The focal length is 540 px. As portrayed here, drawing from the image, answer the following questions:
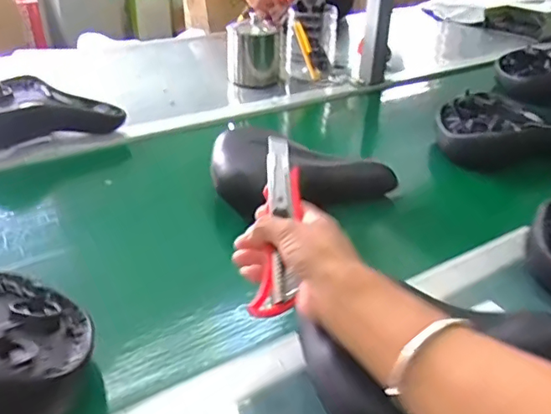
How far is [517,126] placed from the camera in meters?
0.846

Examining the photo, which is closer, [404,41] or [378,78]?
[378,78]

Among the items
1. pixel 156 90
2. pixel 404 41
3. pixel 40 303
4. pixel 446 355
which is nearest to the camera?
pixel 446 355

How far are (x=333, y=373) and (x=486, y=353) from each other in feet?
0.459

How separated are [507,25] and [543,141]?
90.2cm

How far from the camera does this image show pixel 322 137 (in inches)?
50.81

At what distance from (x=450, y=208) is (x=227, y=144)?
500 millimetres

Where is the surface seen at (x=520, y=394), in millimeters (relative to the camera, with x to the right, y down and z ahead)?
(123, 94, 272)

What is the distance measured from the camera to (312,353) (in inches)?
16.62

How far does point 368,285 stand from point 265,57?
2.871 feet

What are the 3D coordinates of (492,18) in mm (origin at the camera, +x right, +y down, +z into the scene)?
(668, -578, 1667)

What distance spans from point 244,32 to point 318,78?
193 mm

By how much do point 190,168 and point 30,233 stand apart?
0.952ft

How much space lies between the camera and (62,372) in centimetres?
39.8

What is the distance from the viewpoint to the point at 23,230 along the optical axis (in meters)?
0.669

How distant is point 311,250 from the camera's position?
0.375 metres

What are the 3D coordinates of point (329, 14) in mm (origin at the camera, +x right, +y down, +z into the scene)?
(115, -410, 1155)

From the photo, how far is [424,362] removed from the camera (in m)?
0.303

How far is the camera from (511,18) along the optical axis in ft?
5.248

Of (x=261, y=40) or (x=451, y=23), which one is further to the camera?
(x=451, y=23)

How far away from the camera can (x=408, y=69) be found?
1965 mm

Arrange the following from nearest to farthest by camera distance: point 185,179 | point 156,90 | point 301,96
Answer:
point 185,179 < point 156,90 < point 301,96

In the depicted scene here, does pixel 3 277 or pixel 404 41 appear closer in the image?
pixel 3 277
